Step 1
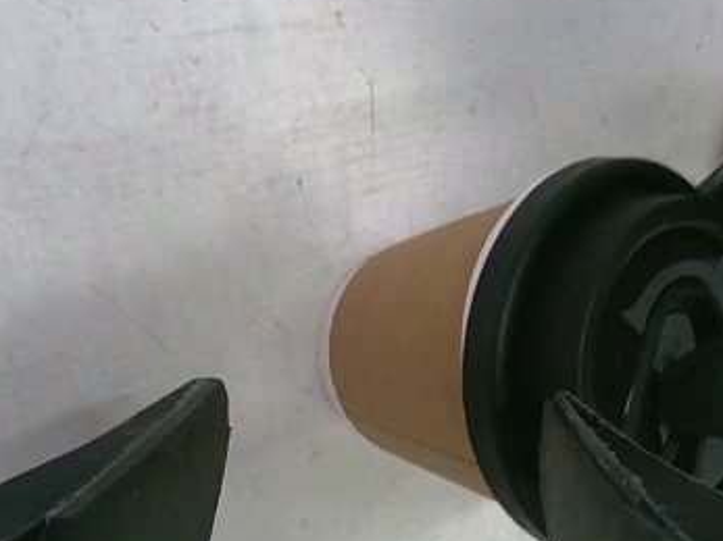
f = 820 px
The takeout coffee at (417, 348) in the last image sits 0.184 meters from the camera.
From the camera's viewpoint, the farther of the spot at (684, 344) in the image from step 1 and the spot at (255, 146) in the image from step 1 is the spot at (255, 146) in the image from step 1.
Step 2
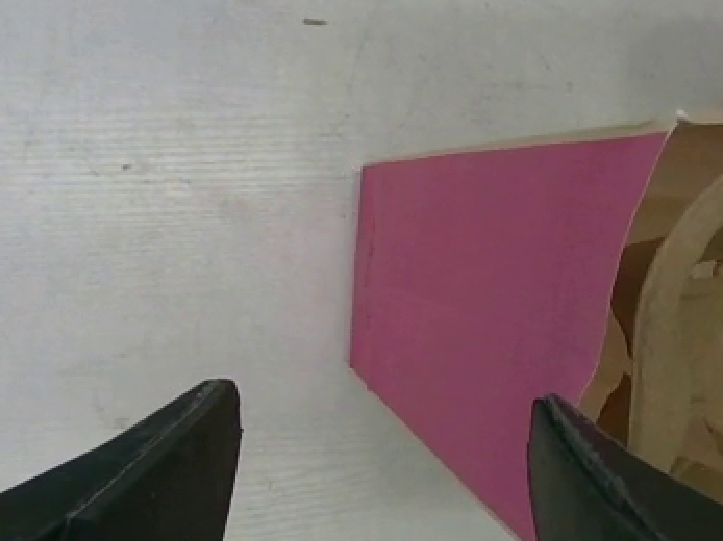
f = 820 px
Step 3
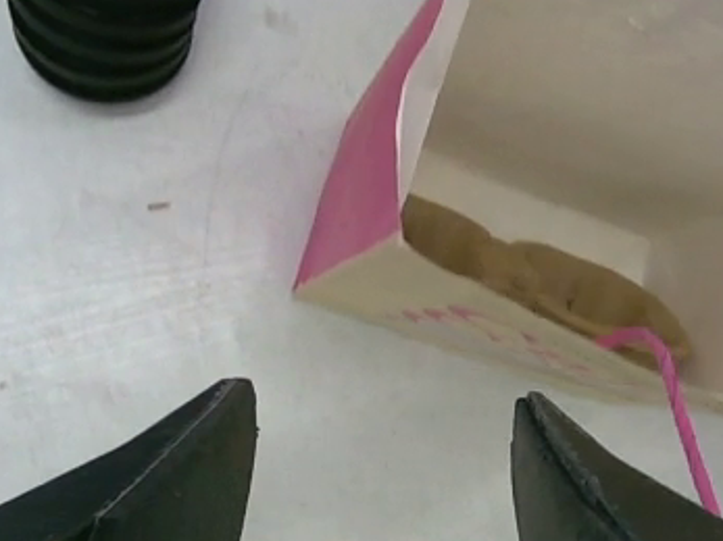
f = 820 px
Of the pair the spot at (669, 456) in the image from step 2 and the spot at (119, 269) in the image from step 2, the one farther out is the spot at (119, 269) in the image from step 2.
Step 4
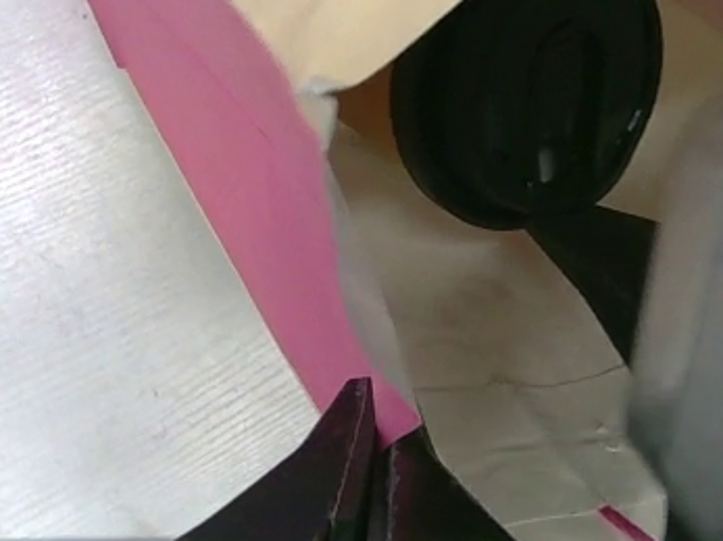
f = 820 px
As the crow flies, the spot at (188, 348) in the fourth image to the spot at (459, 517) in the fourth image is 0.265 meters.
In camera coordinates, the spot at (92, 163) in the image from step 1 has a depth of 0.213 meters.
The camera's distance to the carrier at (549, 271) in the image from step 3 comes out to 0.483 meters.
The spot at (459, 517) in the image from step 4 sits 0.085 meters from the camera.
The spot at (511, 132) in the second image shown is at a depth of 0.458 meters.
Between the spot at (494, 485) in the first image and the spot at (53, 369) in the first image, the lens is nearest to the spot at (494, 485) in the first image.
